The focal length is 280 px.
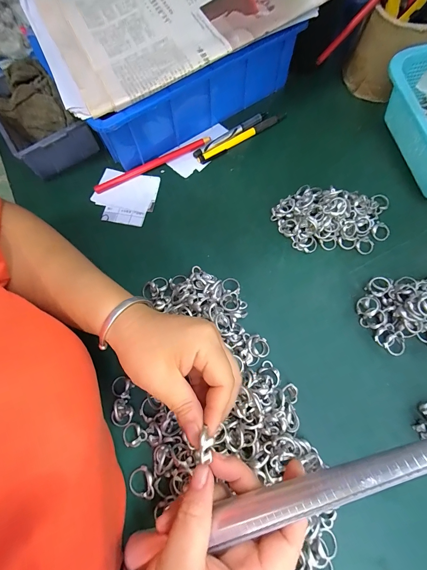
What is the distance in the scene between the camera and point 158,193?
36.4 centimetres

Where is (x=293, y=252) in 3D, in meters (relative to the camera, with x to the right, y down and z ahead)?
(0.095, -0.038, 0.330)

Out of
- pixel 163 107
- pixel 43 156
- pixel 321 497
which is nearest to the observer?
pixel 321 497

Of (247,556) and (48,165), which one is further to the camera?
(48,165)

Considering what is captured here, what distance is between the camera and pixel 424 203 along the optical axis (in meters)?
0.345

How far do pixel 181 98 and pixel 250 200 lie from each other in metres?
0.140

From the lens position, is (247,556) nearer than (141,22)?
Yes

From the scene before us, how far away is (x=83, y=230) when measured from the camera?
1.166 ft

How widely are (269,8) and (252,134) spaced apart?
123 millimetres

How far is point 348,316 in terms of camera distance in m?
0.308

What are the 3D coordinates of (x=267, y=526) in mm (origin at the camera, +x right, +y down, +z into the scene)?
(32, 143, 165)

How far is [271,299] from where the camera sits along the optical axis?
1.044 ft

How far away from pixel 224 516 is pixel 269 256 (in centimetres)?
24.7

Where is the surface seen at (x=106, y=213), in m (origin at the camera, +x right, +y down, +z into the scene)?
(-0.138, -0.092, 0.360)

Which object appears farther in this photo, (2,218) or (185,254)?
(185,254)

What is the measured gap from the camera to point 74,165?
0.384 metres

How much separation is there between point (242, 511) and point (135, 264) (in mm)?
256

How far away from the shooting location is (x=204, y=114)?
14.40 inches

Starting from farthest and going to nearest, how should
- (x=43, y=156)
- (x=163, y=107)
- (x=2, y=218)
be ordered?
(x=43, y=156), (x=163, y=107), (x=2, y=218)

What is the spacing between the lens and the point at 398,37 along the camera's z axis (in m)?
0.322

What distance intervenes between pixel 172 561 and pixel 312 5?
18.89 inches

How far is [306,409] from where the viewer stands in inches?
11.15

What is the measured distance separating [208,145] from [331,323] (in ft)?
0.906
